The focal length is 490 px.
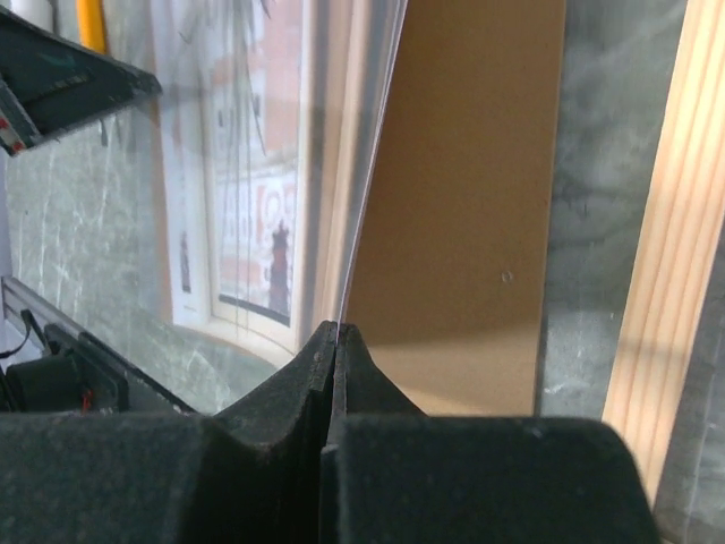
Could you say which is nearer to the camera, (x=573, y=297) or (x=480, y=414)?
(x=573, y=297)

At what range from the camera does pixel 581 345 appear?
0.187 metres

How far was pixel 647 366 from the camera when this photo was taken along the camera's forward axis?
155 mm

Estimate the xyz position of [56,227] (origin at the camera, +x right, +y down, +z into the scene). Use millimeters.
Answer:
(-343, -50, 543)

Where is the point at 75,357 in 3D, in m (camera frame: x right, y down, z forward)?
(-0.300, 0.089, 0.508)

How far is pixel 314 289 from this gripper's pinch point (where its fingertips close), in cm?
11.8

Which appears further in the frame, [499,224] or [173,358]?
[173,358]

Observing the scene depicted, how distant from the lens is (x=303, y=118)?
25.5cm

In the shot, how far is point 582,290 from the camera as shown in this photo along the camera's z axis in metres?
0.184

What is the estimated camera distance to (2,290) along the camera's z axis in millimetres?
706

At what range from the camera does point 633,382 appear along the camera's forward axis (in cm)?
15.8

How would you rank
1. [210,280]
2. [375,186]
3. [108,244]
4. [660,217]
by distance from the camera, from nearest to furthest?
[660,217] → [375,186] → [210,280] → [108,244]

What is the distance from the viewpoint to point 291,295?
0.280 meters

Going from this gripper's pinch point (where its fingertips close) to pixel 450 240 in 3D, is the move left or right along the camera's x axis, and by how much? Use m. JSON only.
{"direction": "right", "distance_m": 0.045}

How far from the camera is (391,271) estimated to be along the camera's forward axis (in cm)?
23.6

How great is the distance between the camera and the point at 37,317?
608 millimetres

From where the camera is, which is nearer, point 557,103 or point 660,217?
point 660,217

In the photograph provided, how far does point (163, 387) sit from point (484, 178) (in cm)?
34.0

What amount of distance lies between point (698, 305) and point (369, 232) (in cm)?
13.6

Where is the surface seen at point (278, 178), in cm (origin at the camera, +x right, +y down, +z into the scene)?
(-4.7, -5.2, 27.5)

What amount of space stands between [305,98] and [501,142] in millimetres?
109

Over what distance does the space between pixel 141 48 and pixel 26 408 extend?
0.350m

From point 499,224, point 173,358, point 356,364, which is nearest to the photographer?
point 356,364

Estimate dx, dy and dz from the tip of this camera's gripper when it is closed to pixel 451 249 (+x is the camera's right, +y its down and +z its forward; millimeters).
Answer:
(46, -28, 64)

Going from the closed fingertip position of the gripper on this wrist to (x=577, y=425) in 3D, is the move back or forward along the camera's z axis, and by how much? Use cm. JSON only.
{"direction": "back", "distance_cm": 11.6}

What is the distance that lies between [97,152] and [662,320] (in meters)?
0.463

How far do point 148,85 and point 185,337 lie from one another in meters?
0.186
